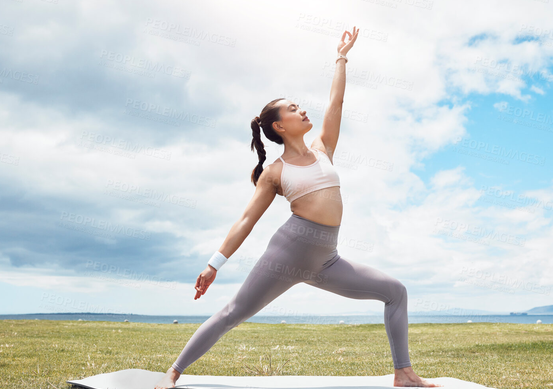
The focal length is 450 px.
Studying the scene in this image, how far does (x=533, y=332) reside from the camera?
690 inches

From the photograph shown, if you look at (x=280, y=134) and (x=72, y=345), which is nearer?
(x=280, y=134)

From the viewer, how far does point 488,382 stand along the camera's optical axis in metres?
5.26

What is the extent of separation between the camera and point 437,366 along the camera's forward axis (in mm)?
6916

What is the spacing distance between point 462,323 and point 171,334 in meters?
15.5

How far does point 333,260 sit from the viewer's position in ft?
15.4

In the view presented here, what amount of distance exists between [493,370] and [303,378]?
3.00 meters

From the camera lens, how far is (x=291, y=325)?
75.7 feet

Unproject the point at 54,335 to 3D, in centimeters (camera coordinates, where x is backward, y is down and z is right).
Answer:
(-1305, 404, -633)

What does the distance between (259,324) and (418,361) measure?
16.7 metres

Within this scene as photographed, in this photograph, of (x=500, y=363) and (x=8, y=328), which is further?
(x=8, y=328)

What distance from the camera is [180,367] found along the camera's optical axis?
467 cm

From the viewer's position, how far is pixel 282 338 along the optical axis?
44.9ft

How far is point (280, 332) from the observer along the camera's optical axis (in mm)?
17070

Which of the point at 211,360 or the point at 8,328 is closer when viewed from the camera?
the point at 211,360

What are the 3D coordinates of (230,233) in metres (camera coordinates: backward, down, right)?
(-4.52, 0.39, -0.46)

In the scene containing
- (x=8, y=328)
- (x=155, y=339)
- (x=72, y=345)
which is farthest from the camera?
(x=8, y=328)

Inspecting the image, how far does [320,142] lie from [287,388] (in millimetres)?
2686

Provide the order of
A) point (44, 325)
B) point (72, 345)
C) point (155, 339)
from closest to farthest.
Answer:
1. point (72, 345)
2. point (155, 339)
3. point (44, 325)

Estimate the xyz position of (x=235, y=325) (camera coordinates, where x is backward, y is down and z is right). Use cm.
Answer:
(-467, 136, -43)

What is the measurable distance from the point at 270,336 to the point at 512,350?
7.24 m

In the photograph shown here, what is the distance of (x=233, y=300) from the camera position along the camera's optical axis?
460cm

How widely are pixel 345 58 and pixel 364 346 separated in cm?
771
